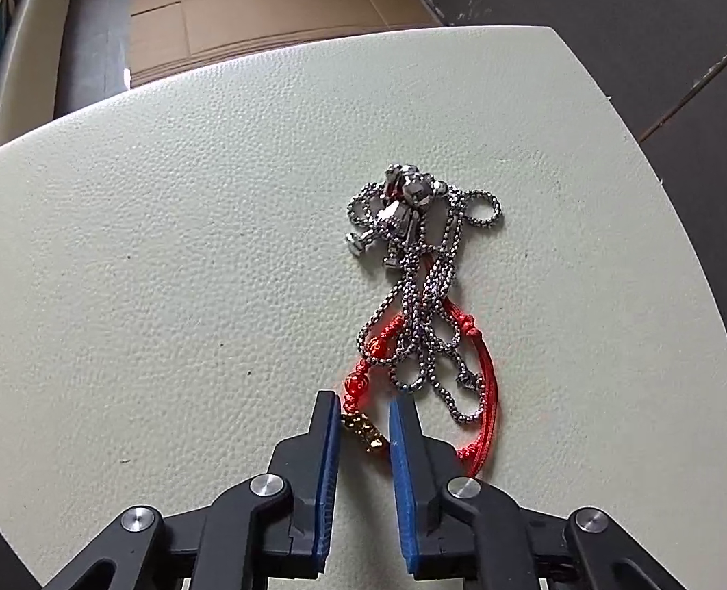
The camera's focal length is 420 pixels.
Query: Is the surface at <669, 473> nearer than 26 cm to the camera or not? Format: JSON
Result: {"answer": true}
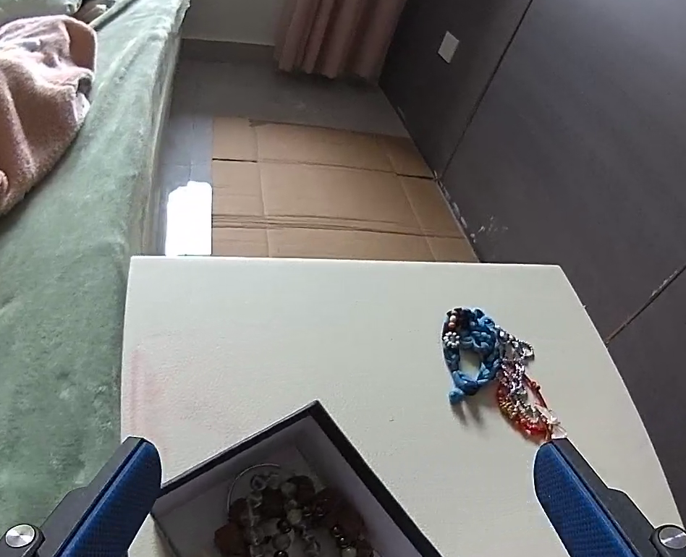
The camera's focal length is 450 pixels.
Query: Is the surface at <394, 75> nearer than 400 cm to the camera or not? Format: JSON
Result: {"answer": true}
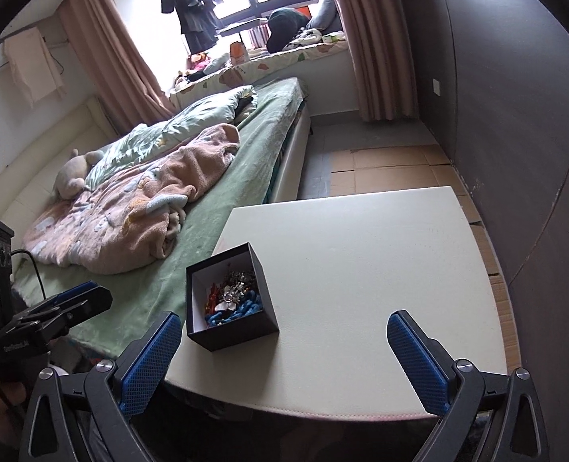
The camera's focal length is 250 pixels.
Query: Is the surface at <96, 95> nearer than 100 cm to the camera or not? Format: JSON
Result: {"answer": false}
